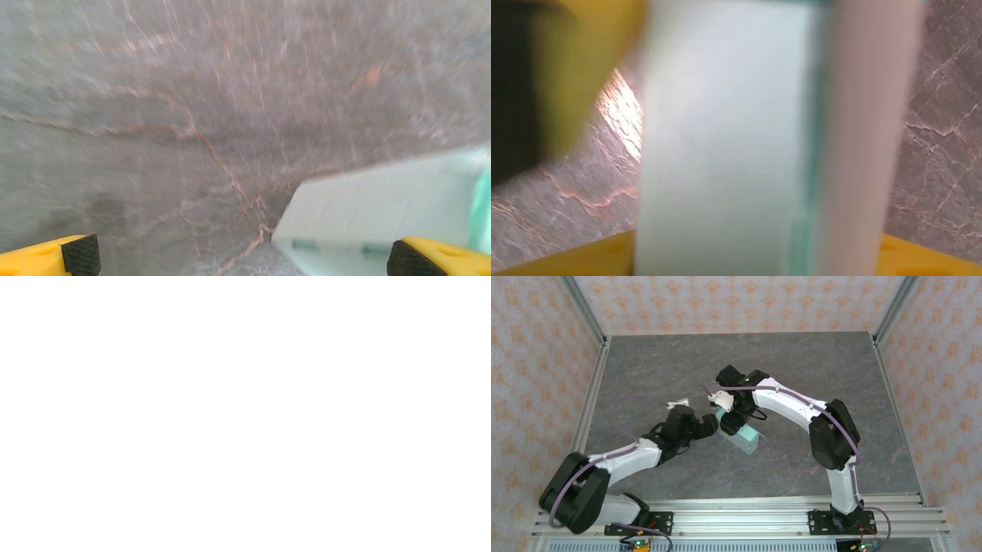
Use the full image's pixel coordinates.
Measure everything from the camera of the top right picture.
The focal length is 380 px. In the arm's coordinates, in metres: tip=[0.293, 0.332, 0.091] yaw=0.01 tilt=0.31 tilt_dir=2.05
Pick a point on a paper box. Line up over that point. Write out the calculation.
Paper box: pixel (732, 153)
Spot straight below the gripper: (745, 243)
Offset right in the image ≈ 0.002 m
Offset up in the image ≈ 0.034 m
Image right, in the arm's axes = (cos(yaw), sin(yaw)) = (cos(0.01), sin(0.01)) = (1.000, 0.010)
Image up, in the arm's axes = (-sin(yaw), cos(yaw)) = (-0.010, 1.000)
Move = offset right × image right + offset up × image up = 0.002 × (1.000, 0.010) + 0.034 × (-0.010, 1.000) = (0.002, 0.034) m
Target = tip + move = (0.293, 0.332) + (0.002, 0.034) = (0.295, 0.366) m
Length of the move = √(0.002² + 0.034²) = 0.034 m
Lined up already (within 0.02 m)? 0.034 ≥ 0.02, so no
